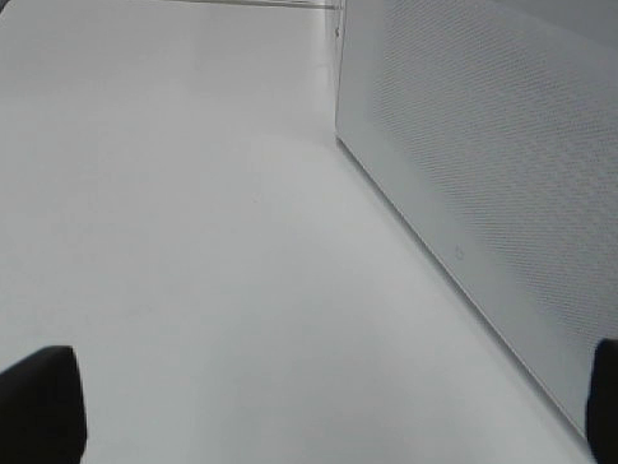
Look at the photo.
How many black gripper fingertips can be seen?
There are two black fingertips.

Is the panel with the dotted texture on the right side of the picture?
Yes, it's on the right.

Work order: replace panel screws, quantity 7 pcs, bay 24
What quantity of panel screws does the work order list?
7 pcs

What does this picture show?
It shows a bare, pale grey-white surface with an upright grey panel with a fine dotted texture on the right, and black gripper fingertips at the lower corners.

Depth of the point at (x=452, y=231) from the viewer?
About 0.422 metres

